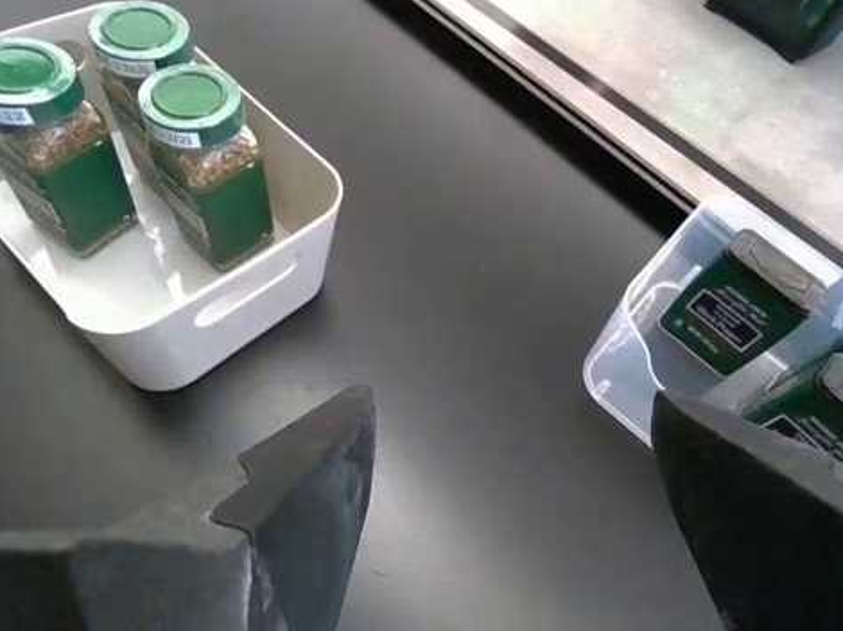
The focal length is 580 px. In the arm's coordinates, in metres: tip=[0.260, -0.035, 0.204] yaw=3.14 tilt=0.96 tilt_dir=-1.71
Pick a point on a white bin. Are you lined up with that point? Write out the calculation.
White bin: pixel (165, 314)
Going straight down, the gripper lands at: (398, 584)
Gap right in the image ≈ -0.113 m
Gap up in the image ≈ 0.089 m
Image right, in the arm's axes = (cos(yaw), sin(yaw)) = (cos(3.14), sin(3.14)) = (-1.000, 0.002)
Image up, in the arm's axes = (-sin(yaw), cos(yaw)) = (-0.002, -1.000)
Move = gap right × image right + gap up × image up = -0.113 × (-1.000, 0.002) + 0.089 × (-0.002, -1.000) = (0.113, -0.089) m
Goal = tip + move = (0.260, -0.035) + (0.113, -0.089) = (0.373, -0.124) m
Distance to move = √(0.113² + (-0.089)²) = 0.144 m
Lined up (within 0.02 m)? 0.144 ≥ 0.02, so no
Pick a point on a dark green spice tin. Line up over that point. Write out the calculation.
Dark green spice tin: pixel (752, 296)
Going straight down, the gripper lands at: (398, 584)
Gap right in the image ≈ 0.183 m
Gap up in the image ≈ 0.143 m
Image right, in the arm's axes = (cos(yaw), sin(yaw)) = (cos(3.14), sin(3.14)) = (-1.000, 0.002)
Image up, in the arm's axes = (-sin(yaw), cos(yaw)) = (-0.002, -1.000)
Move = gap right × image right + gap up × image up = 0.183 × (-1.000, 0.002) + 0.143 × (-0.002, -1.000) = (-0.183, -0.143) m
Goal = tip + move = (0.260, -0.035) + (-0.183, -0.143) = (0.077, -0.178) m
Distance to move = √((-0.183)² + (-0.143)²) = 0.232 m
Lined up already (within 0.02 m)? 0.232 ≥ 0.02, so no
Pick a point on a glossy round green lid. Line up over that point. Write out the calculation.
Glossy round green lid: pixel (15, 74)
Going straight down, the gripper lands at: (398, 584)
Gap right in the image ≈ -0.194 m
Gap up in the image ≈ 0.182 m
Image right, in the arm's axes = (cos(yaw), sin(yaw)) = (cos(3.14), sin(3.14)) = (-1.000, 0.002)
Image up, in the arm's axes = (-sin(yaw), cos(yaw)) = (-0.002, -1.000)
Move = gap right × image right + gap up × image up = -0.194 × (-1.000, 0.002) + 0.182 × (-0.002, -1.000) = (0.194, -0.182) m
Goal = tip + move = (0.260, -0.035) + (0.194, -0.182) = (0.454, -0.217) m
Distance to move = √(0.194² + (-0.182)²) = 0.266 m
Lined up already (within 0.02 m)? 0.266 ≥ 0.02, so no
